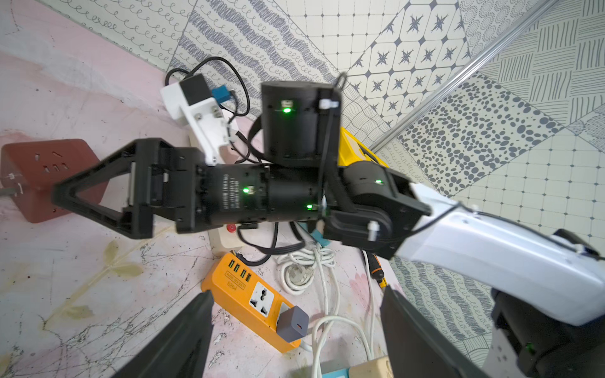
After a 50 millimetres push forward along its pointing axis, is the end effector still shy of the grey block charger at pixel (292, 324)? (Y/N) Y
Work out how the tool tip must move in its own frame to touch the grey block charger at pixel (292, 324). left by 7 millimetres / down by 190 millimetres / forward by 107 millimetres
